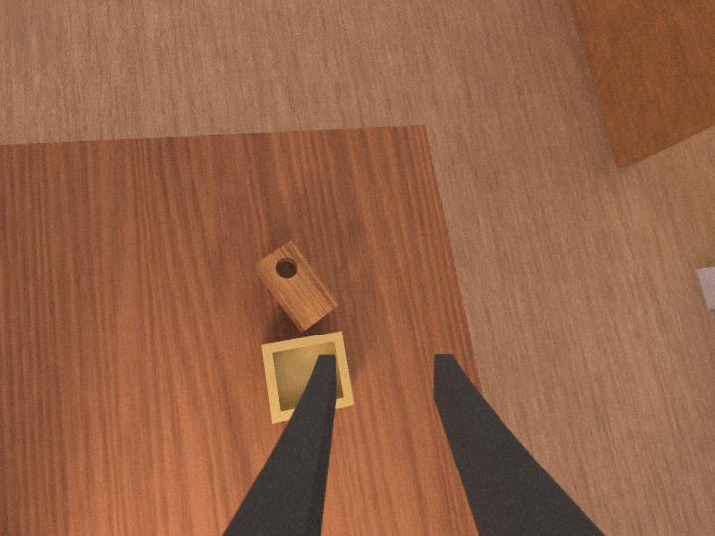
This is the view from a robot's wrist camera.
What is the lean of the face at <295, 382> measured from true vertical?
roughly 90°
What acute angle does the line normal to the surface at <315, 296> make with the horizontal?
roughly 90°
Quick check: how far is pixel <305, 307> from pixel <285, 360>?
roughly 8 cm
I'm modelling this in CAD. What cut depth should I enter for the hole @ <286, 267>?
roughly 2 cm
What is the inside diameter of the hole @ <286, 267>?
roughly 2 cm
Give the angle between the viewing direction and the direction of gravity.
roughly 17°
